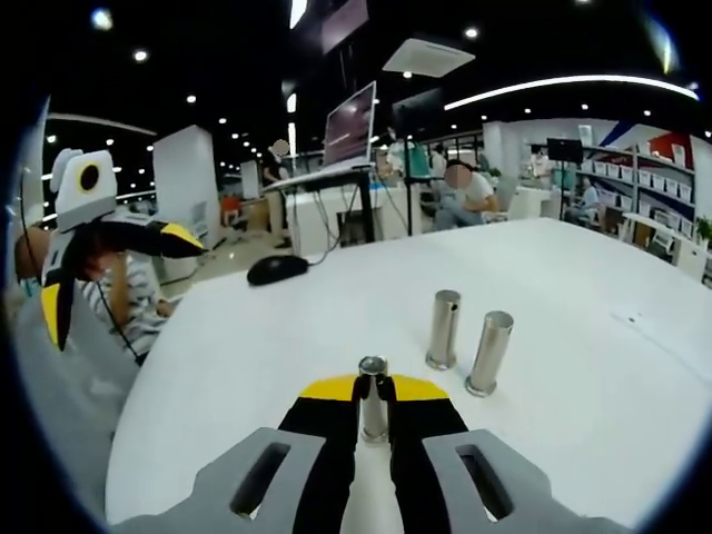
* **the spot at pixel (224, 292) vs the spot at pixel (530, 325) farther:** The spot at pixel (224, 292).
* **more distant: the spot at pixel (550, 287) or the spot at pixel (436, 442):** The spot at pixel (550, 287).
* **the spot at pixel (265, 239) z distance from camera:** 405.5 cm.
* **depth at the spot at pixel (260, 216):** 414.9 cm.
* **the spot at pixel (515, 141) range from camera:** 412.2 cm.
